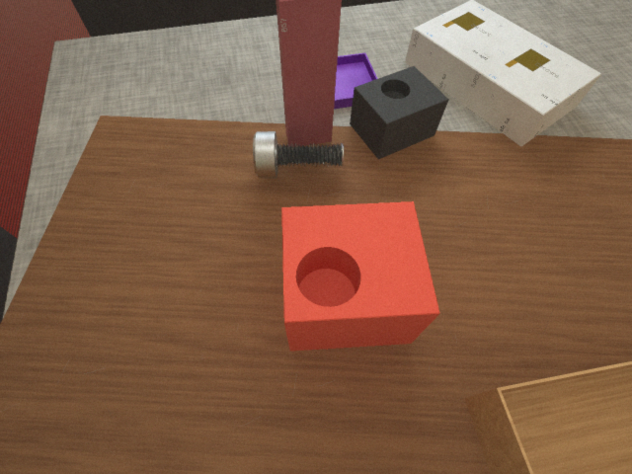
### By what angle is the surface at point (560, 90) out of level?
approximately 0°

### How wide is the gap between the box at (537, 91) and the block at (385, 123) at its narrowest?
approximately 45 millimetres

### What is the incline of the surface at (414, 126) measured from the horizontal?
approximately 90°

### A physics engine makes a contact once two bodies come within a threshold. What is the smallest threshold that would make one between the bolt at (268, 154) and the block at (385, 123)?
approximately 31 millimetres

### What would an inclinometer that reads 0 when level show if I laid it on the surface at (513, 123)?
approximately 90°

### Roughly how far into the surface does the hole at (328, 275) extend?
approximately 30 millimetres

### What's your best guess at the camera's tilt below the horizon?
approximately 60°

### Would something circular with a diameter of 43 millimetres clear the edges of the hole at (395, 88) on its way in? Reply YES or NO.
NO

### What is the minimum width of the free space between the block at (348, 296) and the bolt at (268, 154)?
approximately 66 millimetres

